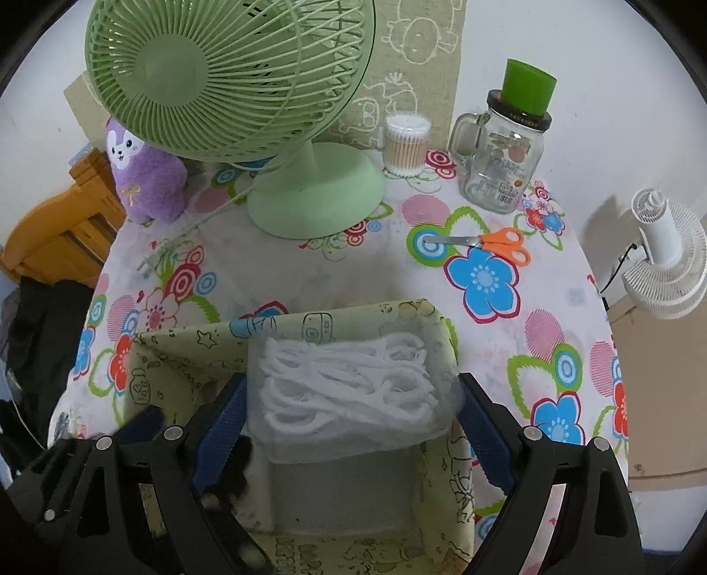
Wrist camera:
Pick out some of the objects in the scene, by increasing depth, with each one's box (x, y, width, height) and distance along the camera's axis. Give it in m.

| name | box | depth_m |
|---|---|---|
| glass mason jar | [449, 90, 102, 124] | 0.218 |
| purple plush toy | [106, 118, 81, 105] | 0.261 |
| cotton swab container | [384, 112, 48, 65] | 0.266 |
| orange scissors | [422, 227, 109, 39] | 0.271 |

